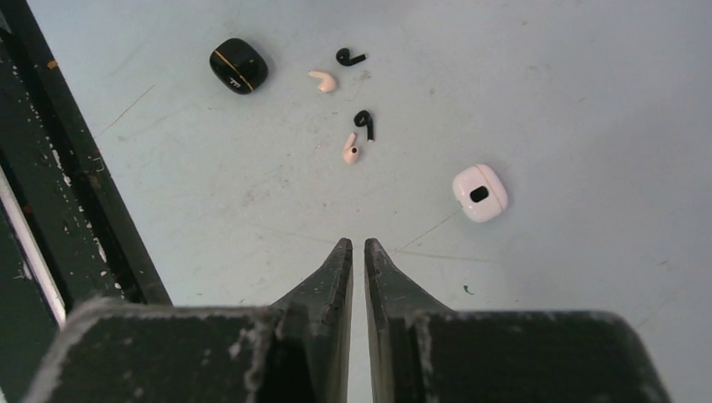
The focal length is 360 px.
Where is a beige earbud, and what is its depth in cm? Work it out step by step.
Location: (349, 149)
Edge pixels: (350, 133), (350, 164)
Apparent span = 164 - 133 = 31 px
Real span ≈ 3.2 cm
Distance from the camera = focal length * real span / apparent span = 360 * 3.2 / 31 = 37.2 cm
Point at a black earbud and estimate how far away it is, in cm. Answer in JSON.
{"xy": [344, 59], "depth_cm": 36.6}
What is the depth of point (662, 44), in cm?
40.3
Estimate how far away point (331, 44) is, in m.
0.375
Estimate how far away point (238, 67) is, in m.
0.341
